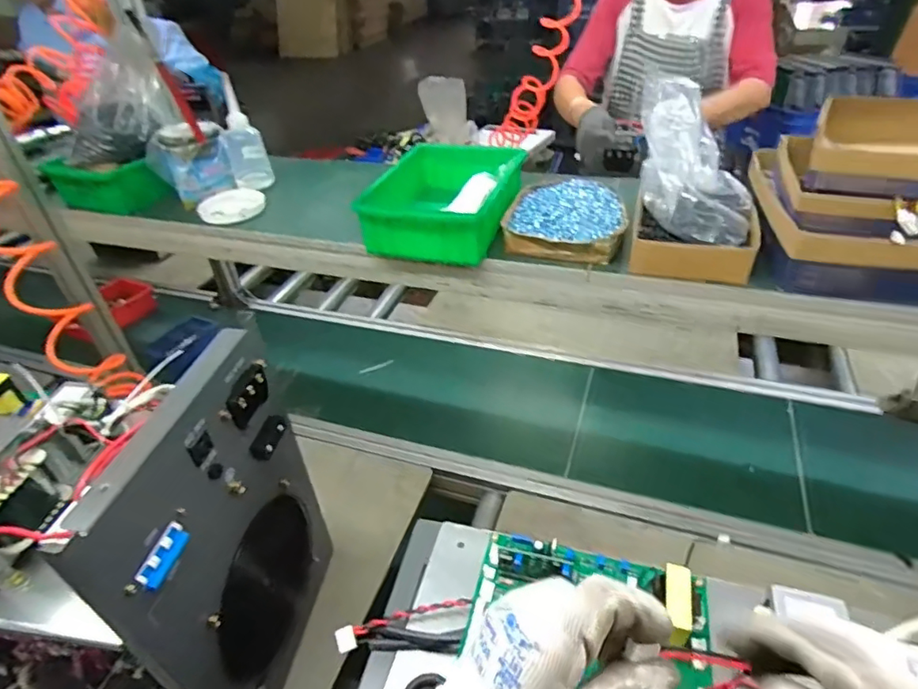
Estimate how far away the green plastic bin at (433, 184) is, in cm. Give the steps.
Edge pixels: (352, 203), (511, 203)
True size ≈ 22.5 cm
Size in pixels = 511 - 352 = 159 px
Focal length ≈ 540 px
Distance = focal length · true size / size in pixels = 540 · 22.5 / 159 = 76.4 cm
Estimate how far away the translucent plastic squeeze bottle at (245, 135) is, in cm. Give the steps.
Edge pixels: (222, 73), (262, 190)
True size ≈ 20.7 cm
Size in pixels = √((262 - 222)² + (190 - 73)²) = 124 px
Distance = focal length · true size / size in pixels = 540 · 20.7 / 124 = 90.1 cm
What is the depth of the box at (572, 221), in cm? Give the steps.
Edge pixels: (501, 221), (628, 221)
True size ≈ 17.4 cm
Size in pixels = 628 - 501 = 127 px
Distance = focal length · true size / size in pixels = 540 · 17.4 / 127 = 74.0 cm
